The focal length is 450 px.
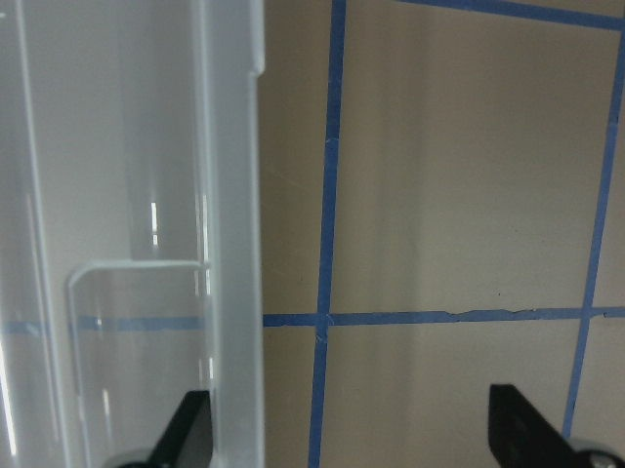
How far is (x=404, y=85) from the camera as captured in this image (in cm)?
32.6

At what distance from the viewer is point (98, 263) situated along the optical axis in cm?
30.7

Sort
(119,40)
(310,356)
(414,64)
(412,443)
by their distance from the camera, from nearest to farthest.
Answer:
1. (119,40)
2. (414,64)
3. (310,356)
4. (412,443)

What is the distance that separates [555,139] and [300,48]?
212 millimetres

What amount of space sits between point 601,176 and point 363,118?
0.209 m

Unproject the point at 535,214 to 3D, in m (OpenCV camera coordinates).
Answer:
(0.179, -0.016, 0.367)

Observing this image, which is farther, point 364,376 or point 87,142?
point 364,376

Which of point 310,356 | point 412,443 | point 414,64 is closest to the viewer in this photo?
point 414,64

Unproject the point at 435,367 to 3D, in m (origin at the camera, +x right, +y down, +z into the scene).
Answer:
(0.099, 0.110, 0.375)

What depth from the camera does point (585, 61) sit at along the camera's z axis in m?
0.350

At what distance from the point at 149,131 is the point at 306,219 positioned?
0.398 ft

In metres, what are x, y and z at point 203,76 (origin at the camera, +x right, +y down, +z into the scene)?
(-0.072, -0.102, 0.295)

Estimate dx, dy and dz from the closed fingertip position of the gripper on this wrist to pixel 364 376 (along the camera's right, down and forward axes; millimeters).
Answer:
(28, 57, 204)

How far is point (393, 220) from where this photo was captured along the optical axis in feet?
1.127

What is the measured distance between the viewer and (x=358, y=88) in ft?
1.049

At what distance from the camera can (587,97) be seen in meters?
0.357

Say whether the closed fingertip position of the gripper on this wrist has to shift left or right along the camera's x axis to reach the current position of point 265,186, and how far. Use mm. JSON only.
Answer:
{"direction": "left", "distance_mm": 47}

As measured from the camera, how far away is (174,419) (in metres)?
0.125

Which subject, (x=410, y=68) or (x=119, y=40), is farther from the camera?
(x=410, y=68)

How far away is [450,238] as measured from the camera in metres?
0.356

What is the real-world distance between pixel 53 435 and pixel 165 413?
79 mm

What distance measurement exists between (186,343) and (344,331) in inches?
4.67

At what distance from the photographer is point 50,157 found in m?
0.289

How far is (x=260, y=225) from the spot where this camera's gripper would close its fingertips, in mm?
182

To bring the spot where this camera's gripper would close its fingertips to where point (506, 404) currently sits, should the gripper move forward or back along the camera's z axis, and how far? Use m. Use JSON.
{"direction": "back", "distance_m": 0.028}

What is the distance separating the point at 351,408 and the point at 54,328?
0.749ft

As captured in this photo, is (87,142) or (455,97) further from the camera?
(455,97)
